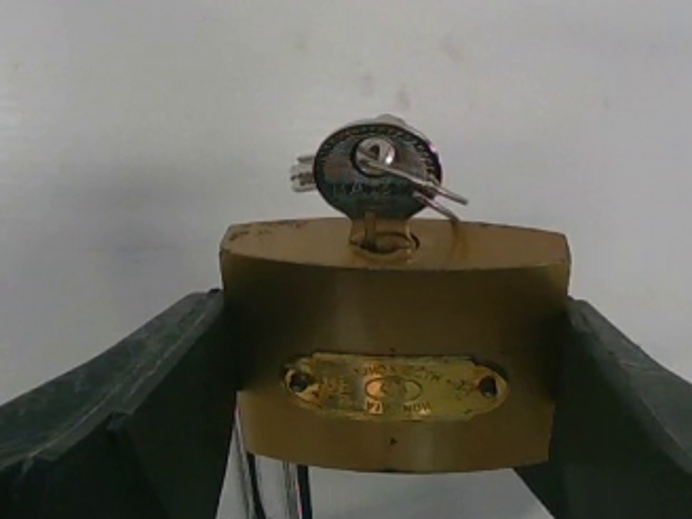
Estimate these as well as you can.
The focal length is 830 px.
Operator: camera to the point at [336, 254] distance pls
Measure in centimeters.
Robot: 13.4 cm
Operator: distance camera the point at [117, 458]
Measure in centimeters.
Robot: 9.1 cm
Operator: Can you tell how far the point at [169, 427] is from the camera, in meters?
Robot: 0.108 m
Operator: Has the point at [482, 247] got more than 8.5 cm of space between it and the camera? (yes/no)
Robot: yes
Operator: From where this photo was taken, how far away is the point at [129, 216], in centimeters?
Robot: 26.4 cm
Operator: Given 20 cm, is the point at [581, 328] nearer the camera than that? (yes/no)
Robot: yes
